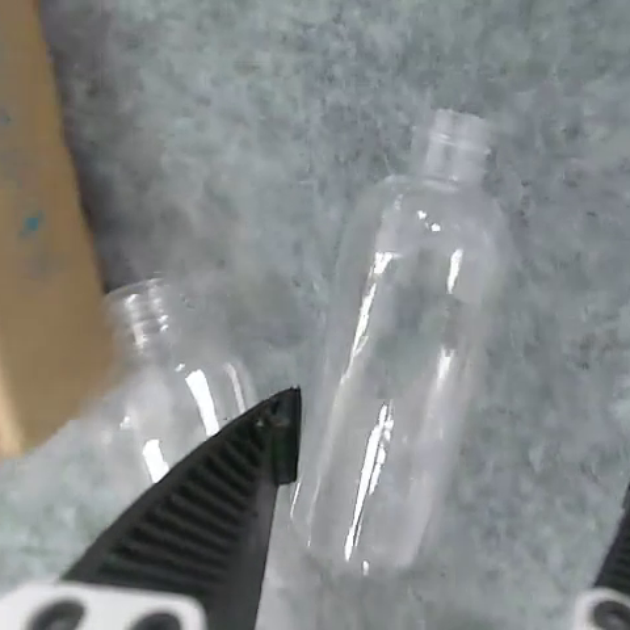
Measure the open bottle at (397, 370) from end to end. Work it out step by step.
Actual size ≈ 14.8 cm
Endpoints: (352, 571), (456, 114)
Apparent size = √((456 − 352)² + (571 − 114)²) = 469 px
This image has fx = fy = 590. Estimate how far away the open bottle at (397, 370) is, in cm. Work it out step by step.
Distance = focal length × actual size ÷ apparent size = 590 × 14.8 ÷ 469 = 18.6 cm
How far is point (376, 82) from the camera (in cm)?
16.0
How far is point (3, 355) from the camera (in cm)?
12.4
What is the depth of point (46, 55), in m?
0.161
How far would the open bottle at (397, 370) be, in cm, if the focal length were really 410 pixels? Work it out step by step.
Distance = focal length × actual size ÷ apparent size = 410 × 14.8 ÷ 469 = 12.9 cm
